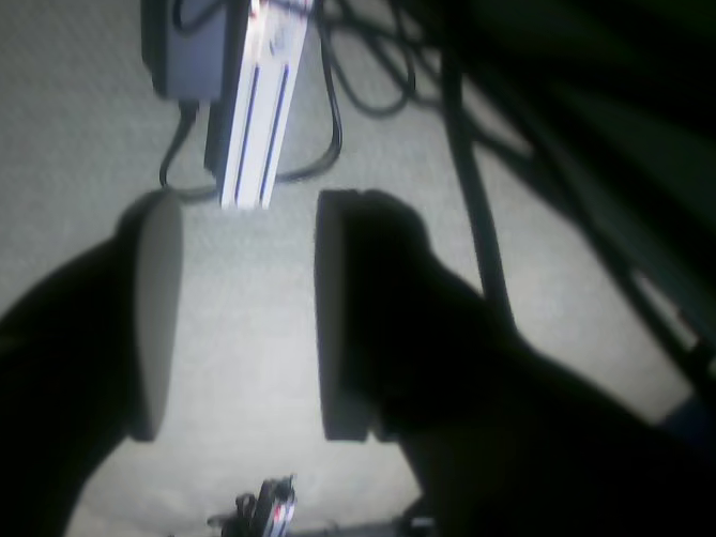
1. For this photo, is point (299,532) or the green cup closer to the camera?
not in the image
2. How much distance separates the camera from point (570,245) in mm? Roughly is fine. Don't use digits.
nine hundred sixteen millimetres
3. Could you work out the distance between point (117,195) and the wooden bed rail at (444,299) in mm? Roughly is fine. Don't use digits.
not in frame
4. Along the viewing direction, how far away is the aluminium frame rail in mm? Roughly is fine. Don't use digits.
five hundred seventy millimetres
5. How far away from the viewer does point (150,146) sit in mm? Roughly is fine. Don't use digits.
six hundred nineteen millimetres
